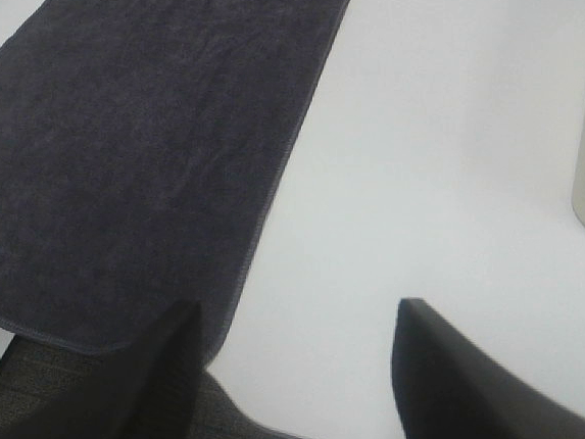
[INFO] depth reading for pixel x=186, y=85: 45.9 cm.
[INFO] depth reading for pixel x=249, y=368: 33.0 cm.
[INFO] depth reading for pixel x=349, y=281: 35.7 cm.
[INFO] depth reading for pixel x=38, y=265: 37.2 cm.
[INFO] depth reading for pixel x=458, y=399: 8.3 cm.
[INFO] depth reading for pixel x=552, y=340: 33.0 cm.
